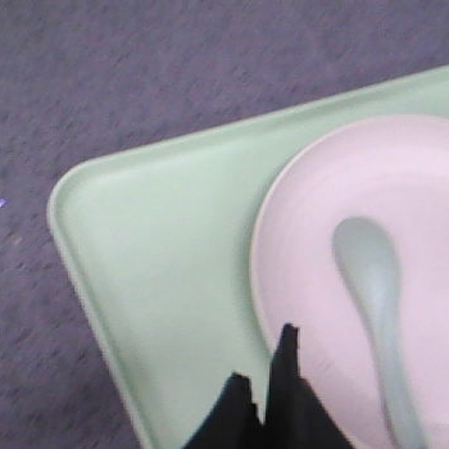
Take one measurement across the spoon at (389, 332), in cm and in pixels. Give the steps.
Actual size ≈ 13.2 cm
Edge pixels: (353, 219), (426, 446)
Apparent size = √((426 - 353)² + (446 - 219)²) = 238 px
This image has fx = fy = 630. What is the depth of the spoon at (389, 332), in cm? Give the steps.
Depth = focal length · actual size / apparent size = 630 · 13.2 / 238 = 34.9 cm
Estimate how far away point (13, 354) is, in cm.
31.6
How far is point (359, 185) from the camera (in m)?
0.380
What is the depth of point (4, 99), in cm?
36.7
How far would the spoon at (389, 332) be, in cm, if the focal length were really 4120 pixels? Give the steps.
Depth = focal length · actual size / apparent size = 4120 · 13.2 / 238 = 228.5 cm
